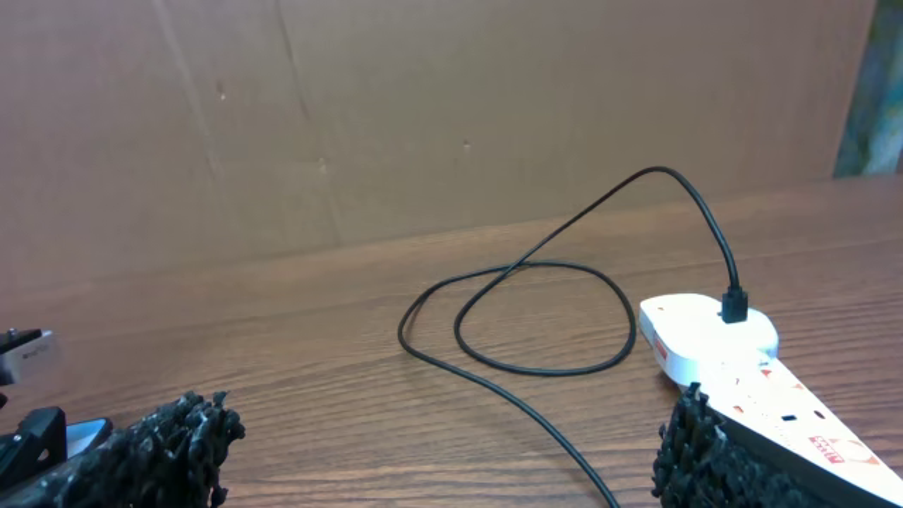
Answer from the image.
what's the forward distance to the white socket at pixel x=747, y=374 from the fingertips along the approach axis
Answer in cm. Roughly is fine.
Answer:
15 centimeters
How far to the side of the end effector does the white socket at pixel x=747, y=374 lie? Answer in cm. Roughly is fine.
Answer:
right: 18 centimeters
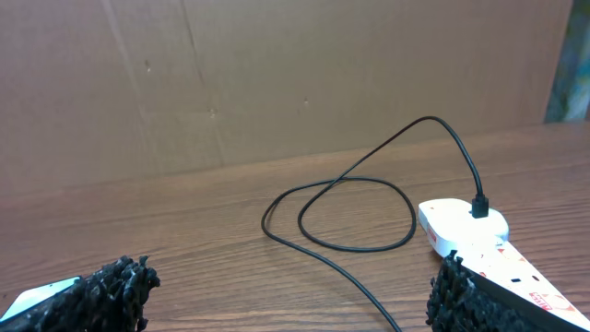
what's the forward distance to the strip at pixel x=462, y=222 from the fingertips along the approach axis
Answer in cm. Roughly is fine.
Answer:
18 centimeters
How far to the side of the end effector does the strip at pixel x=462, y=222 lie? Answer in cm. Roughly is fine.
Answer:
right: 17 centimeters
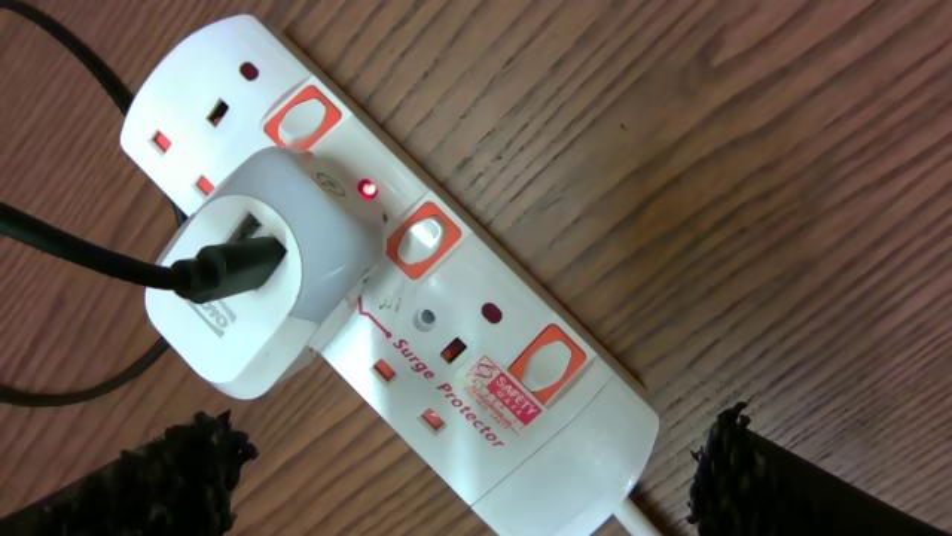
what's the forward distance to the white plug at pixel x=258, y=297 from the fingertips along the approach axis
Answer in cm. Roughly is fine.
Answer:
4 centimeters
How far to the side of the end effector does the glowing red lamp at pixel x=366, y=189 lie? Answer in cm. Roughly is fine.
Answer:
left: 3 centimeters
